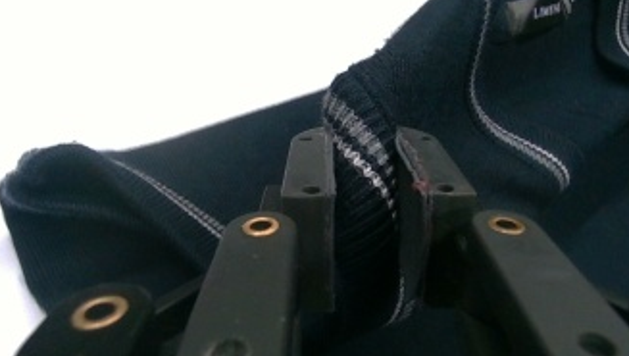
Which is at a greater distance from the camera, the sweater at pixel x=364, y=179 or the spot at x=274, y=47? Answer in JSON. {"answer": "spot at x=274, y=47"}
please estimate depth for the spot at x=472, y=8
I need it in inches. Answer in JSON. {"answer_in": 5.8}
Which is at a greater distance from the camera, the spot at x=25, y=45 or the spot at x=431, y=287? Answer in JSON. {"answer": "spot at x=25, y=45"}
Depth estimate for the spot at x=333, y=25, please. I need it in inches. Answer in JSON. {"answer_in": 13.3}
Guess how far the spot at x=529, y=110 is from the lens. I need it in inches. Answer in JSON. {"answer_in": 6.7}
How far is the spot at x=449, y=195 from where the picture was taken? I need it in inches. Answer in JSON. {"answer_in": 3.3}
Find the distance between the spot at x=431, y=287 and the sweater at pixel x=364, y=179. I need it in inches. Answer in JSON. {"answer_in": 1.4}
